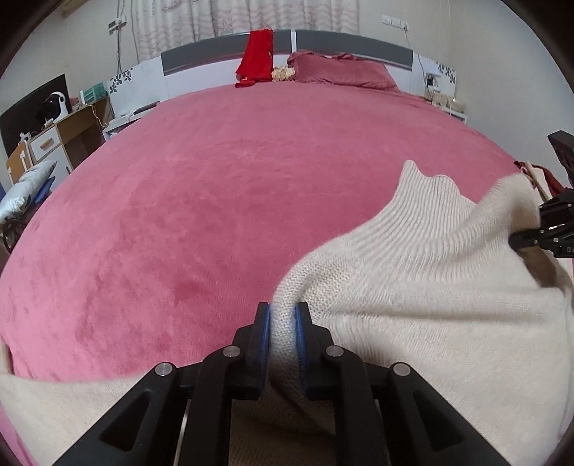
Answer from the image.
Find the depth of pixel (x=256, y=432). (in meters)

Maybe 0.083 m.

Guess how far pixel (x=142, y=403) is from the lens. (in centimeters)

I'd say 4.5 cm.

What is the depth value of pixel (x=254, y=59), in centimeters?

100.9 cm, roughly.

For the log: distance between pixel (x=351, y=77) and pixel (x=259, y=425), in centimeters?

It's about 151.1 cm.

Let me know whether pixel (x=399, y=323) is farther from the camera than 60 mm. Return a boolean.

true

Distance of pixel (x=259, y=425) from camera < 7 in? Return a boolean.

true

